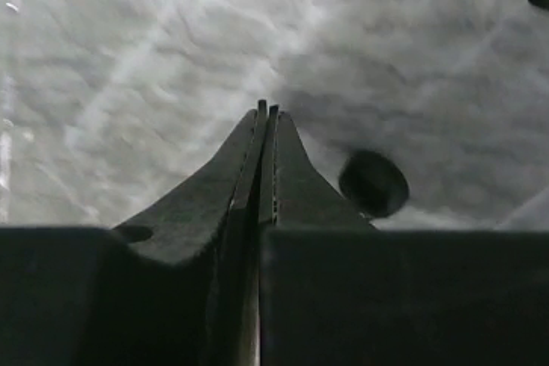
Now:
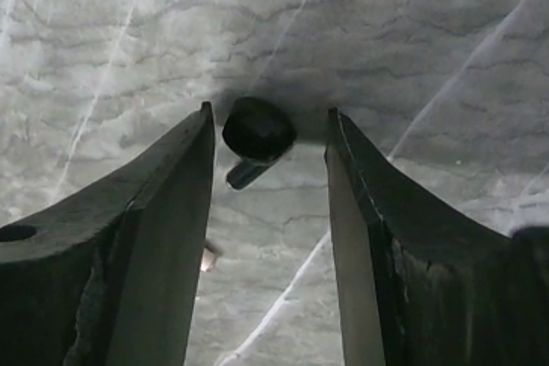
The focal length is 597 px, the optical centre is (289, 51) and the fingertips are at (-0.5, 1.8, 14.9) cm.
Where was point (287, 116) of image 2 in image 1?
[403, 176]
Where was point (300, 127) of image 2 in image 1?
[412, 190]
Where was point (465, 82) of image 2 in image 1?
out of view
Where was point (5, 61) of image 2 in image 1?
[140, 66]
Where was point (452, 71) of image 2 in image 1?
out of view
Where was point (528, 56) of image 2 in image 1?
out of view
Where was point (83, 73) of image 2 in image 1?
[212, 93]
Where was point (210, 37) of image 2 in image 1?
[351, 87]
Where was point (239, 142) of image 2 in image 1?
[353, 192]
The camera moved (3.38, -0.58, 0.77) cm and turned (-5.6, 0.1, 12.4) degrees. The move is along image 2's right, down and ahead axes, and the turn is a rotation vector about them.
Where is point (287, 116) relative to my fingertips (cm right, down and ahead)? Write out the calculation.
Match in image 1: (403, 176)
Lens distortion: small
Without the rotation = (403, 176) rotated by (5.6, -0.1, -12.4) degrees = (418, 90)
Disparity in x = 418 - 287 = 131 px
Pixels from centre = 418 - 289 = 129 px
Depth = (focal length * move right - pixels from centre * move ahead) / disparity = (597 * 3.38 - 129 * 0.77) / 131 = (2017.86 - 99.33) / 131 = 1918.53 / 131 = 14.6 cm
Right of the camera = (x - centre x) * depth / focal length = (287 - 289) * 14.6 / 597 = 0.0 cm
Down from the camera = (y - centre y) * depth / focal length = (116 - 51) * 14.6 / 597 = 1.6 cm
From the fingertips = (right, down, depth) - fingertips = (0.0, 1.6, 14.6) - (-0.5, 1.8, 14.9) = (0.5, -0.2, -0.3) cm
Is that point where the fingertips would close? yes
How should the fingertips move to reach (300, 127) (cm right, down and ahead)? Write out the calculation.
Match in image 1: (412, 190)
Lens distortion: small
Without the rotation = (412, 190) rotated by (5.6, -0.1, -12.4) degrees = (429, 101)
Disparity in x = 429 - 300 = 129 px
Pixels from centre = 429 - 289 = 140 px
Depth = (focal length * move right - pixels from centre * move ahead) / disparity = (597 * 3.38 - 140 * 0.77) / 129 = (2017.86 - 107.8) / 129 = 1910.06 / 129 = 14.8 cm
Right of the camera = (x - centre x) * depth / focal length = (300 - 289) * 14.8 / 597 = 0.3 cm
Down from the camera = (y - centre y) * depth / focal length = (127 - 51) * 14.8 / 597 = 1.9 cm
From the fingertips = (right, down, depth) - fingertips = (0.3, 1.9, 14.8) - (-0.5, 1.8, 14.9) = (0.8, 0.1, -0.1) cm
Is that point where the fingertips would close? yes
